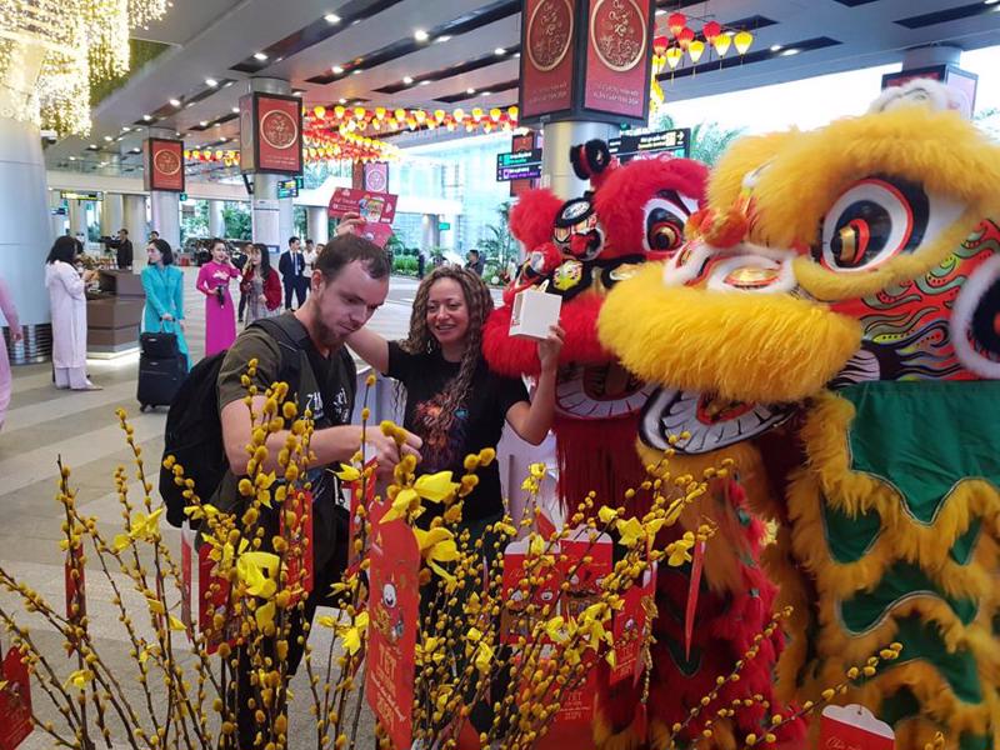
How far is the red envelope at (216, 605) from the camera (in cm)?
75.5
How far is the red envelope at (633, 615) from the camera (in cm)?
126.3
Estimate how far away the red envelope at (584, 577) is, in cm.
115.3
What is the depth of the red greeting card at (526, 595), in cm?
86.9
